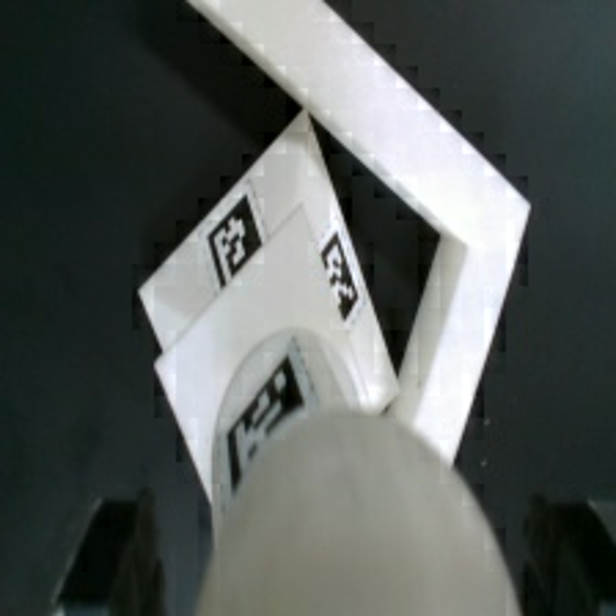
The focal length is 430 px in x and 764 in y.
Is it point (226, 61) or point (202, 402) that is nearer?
point (202, 402)

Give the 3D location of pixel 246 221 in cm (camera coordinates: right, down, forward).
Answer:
(-2.8, -2.0, 18.5)

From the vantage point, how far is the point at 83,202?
19.2 centimetres

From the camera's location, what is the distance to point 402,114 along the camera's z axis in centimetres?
16.9

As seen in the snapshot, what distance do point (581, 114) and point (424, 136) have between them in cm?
9.2

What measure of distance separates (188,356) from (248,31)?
7.2cm

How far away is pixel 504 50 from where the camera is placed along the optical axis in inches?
7.92

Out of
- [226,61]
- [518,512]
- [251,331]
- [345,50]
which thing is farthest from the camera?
[518,512]

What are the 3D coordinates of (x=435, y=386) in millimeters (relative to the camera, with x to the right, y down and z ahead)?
(52, 20, 183)

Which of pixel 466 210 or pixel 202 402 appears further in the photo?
pixel 466 210

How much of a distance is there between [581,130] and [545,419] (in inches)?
3.19

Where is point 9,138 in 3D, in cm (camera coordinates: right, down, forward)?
(-13.0, -4.0, 18.7)

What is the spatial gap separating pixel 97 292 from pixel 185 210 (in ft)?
0.147

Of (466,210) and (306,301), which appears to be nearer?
(306,301)

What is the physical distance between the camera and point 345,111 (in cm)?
16.7

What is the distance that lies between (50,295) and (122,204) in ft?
0.129

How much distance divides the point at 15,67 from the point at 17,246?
0.141 ft

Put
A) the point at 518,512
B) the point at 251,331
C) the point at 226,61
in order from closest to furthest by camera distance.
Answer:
the point at 251,331, the point at 226,61, the point at 518,512

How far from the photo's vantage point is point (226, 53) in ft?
0.628

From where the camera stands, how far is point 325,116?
0.553ft

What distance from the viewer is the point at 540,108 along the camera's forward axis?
0.205m

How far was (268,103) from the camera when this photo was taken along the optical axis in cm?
19.5

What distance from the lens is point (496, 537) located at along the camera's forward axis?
22.5cm
